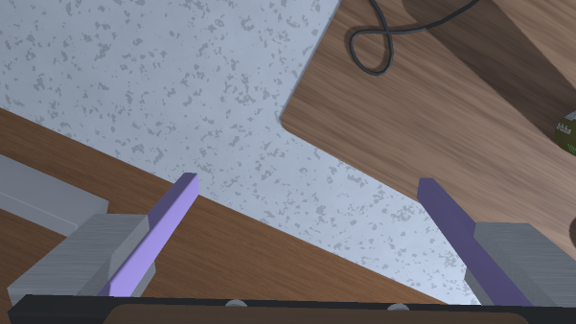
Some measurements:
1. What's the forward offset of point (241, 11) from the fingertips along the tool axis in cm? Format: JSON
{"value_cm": 27.0}
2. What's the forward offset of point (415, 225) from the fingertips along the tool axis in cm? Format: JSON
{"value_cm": 25.5}
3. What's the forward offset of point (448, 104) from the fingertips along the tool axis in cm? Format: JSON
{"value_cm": 24.5}
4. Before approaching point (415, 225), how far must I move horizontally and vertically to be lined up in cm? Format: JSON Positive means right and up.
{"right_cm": 15.6, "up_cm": -17.8}
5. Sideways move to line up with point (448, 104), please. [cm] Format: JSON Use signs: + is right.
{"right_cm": 17.2}
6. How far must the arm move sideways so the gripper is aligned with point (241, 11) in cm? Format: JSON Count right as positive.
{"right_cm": -7.5}
